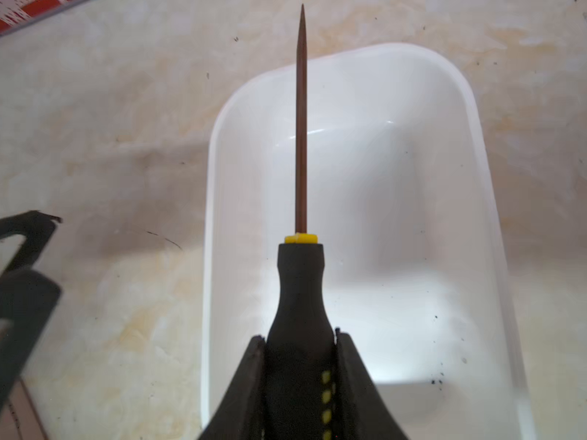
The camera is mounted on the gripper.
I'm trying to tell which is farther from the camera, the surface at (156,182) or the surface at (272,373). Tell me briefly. The surface at (156,182) is the farther one.
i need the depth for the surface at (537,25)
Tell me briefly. The surface at (537,25) sits about 17.7 cm away.
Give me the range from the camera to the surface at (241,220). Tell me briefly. Close to 18.8 cm.
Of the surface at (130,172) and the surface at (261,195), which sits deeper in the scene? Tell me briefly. The surface at (130,172) is further.
